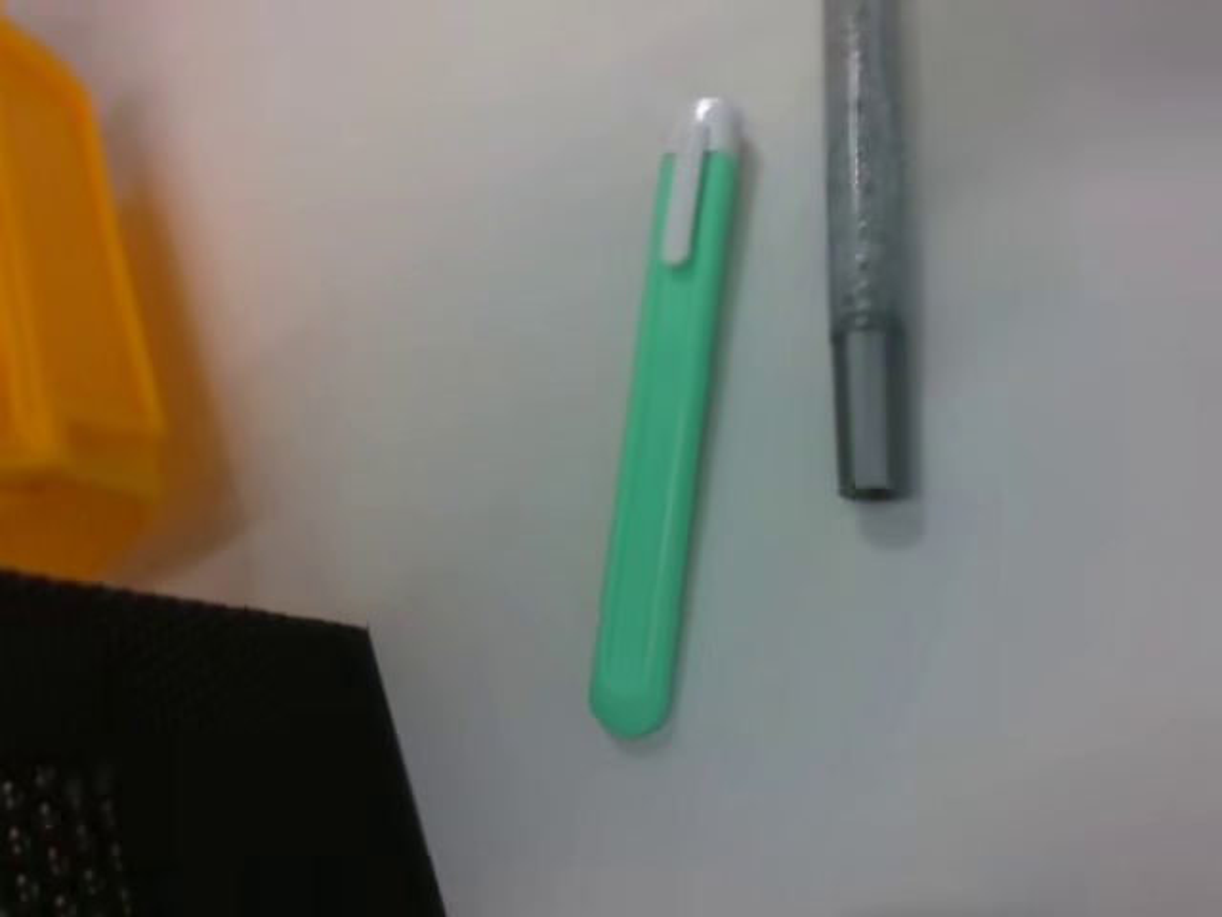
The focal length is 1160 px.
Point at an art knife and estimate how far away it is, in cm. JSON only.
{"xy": [659, 442], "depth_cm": 22.8}
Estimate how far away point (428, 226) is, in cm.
27.8
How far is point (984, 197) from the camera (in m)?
0.22
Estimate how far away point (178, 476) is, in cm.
29.4
